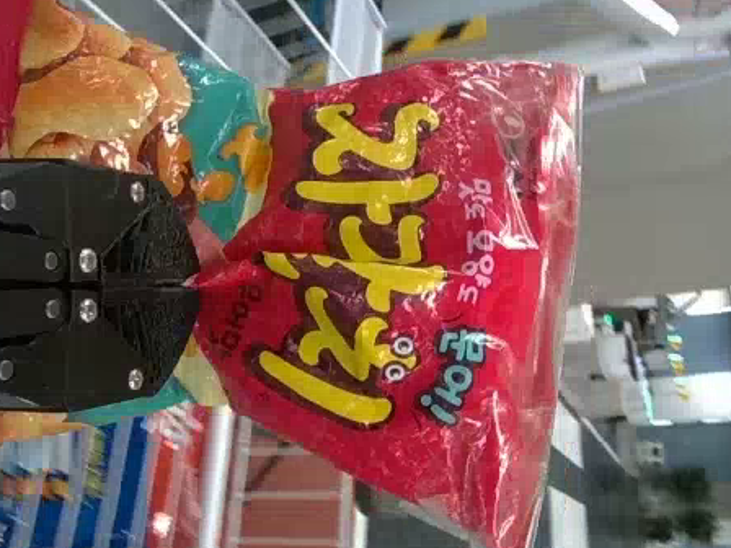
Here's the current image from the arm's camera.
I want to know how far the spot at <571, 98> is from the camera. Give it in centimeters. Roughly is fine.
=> Depth: 22 cm.
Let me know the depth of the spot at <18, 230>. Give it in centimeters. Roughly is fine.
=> It's 13 cm away.
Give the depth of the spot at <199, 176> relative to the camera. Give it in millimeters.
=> 223 mm, roughly.
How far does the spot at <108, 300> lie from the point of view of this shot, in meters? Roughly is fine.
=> I'd estimate 0.15 m.
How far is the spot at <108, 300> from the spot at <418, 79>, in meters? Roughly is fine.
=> approx 0.13 m
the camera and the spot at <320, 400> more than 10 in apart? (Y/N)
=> N.
